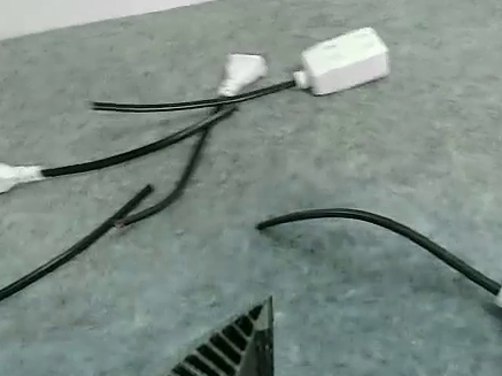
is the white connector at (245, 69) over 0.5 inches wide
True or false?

True.

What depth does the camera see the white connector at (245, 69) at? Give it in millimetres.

338 millimetres.

